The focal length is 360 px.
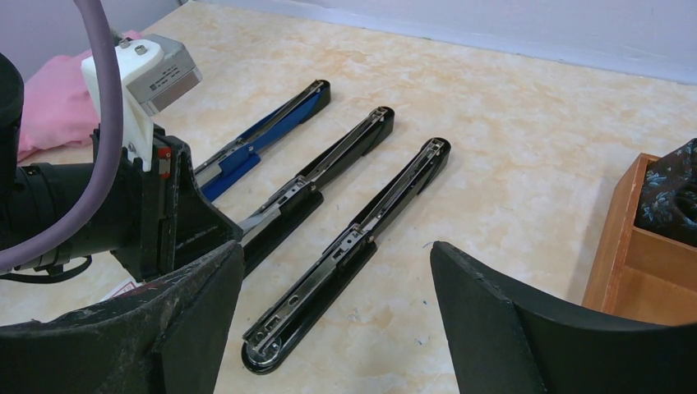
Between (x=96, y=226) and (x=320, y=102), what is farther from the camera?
(x=320, y=102)

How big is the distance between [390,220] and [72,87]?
1.492ft

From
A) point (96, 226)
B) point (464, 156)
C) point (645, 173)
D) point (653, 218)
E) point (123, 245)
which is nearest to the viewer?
point (96, 226)

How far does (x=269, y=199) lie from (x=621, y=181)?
355mm

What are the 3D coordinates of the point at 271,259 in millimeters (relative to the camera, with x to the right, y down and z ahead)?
(-76, 59, 349)

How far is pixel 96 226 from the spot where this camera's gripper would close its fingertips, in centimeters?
14.6

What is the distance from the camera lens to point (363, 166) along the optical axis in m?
0.41

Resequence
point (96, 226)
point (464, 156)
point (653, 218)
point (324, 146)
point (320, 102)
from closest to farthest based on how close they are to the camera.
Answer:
point (96, 226), point (653, 218), point (464, 156), point (324, 146), point (320, 102)

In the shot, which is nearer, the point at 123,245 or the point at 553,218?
the point at 123,245

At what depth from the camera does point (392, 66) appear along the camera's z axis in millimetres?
524

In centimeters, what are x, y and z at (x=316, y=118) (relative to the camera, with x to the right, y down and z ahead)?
(-4.3, -10.7, 47.1)

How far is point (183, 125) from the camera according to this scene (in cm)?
49.6

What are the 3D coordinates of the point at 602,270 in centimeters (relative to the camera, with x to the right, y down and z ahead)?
(19.6, 5.5, 27.2)

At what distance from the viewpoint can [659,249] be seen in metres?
0.27

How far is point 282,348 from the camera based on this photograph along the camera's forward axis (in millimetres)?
286

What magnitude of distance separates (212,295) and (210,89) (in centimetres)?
50.2

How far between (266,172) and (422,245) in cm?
20.1

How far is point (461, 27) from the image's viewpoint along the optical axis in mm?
547

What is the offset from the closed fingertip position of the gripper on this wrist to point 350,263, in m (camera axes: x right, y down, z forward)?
(0.006, 0.037, 0.174)

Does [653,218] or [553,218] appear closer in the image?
[653,218]

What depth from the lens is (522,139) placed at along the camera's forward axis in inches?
15.97

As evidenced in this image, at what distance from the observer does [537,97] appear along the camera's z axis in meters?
0.45

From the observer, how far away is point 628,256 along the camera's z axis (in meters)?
0.29

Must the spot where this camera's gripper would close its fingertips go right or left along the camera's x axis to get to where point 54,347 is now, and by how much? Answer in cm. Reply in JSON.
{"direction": "left", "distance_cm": 3.9}

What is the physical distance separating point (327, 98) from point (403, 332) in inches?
12.43

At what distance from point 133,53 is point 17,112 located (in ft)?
0.23

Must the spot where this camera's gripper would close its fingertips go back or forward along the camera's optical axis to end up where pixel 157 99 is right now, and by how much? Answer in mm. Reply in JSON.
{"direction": "forward", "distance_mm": 43}
